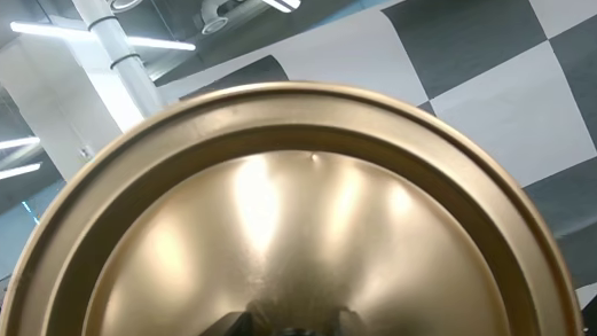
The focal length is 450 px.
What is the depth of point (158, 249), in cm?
14.6
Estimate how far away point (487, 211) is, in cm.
13.7
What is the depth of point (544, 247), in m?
0.135
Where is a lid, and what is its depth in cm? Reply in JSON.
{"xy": [289, 201], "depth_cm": 14.5}
